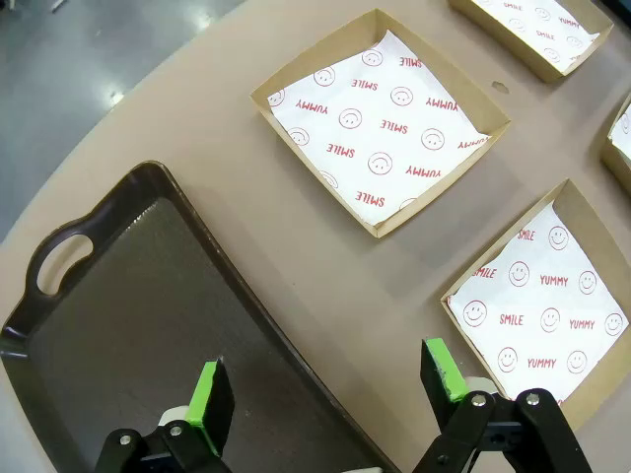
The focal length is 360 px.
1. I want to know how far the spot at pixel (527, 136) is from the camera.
24 cm
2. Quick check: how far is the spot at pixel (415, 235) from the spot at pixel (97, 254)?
26 cm
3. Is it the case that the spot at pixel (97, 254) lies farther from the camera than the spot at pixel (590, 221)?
Yes
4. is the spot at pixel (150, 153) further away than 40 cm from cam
No
